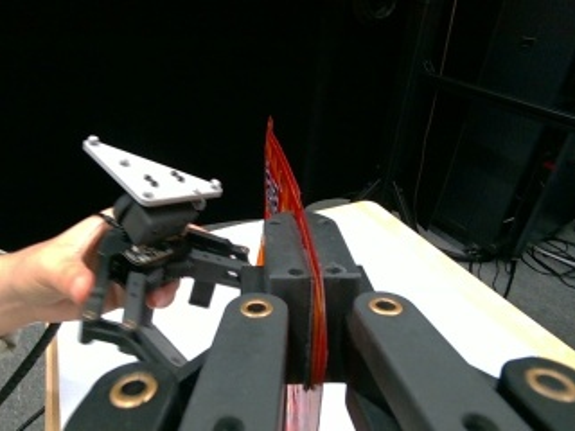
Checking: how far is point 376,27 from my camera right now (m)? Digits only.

1.441

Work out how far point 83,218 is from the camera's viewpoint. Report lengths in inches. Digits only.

51.4

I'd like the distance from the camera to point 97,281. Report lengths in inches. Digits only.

9.3

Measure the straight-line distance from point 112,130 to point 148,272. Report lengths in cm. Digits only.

109.7

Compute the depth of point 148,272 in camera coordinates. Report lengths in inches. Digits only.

9.9

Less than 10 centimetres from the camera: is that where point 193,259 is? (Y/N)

N

